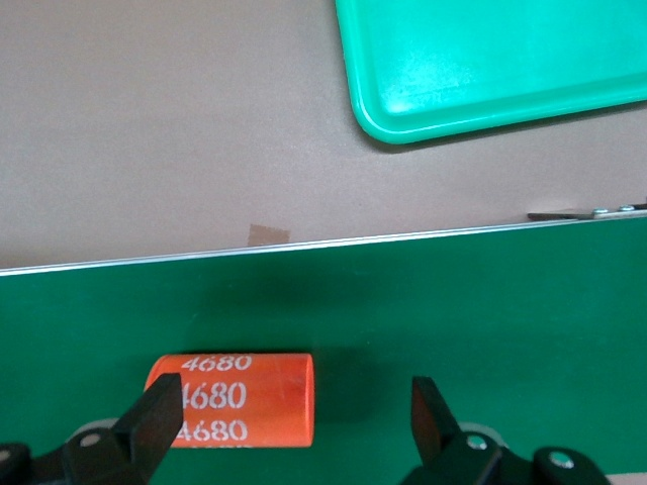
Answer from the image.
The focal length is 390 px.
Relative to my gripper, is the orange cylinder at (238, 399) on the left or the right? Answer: That's left.
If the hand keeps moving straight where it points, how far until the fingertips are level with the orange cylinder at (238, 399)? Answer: Roughly 0.9 inches.
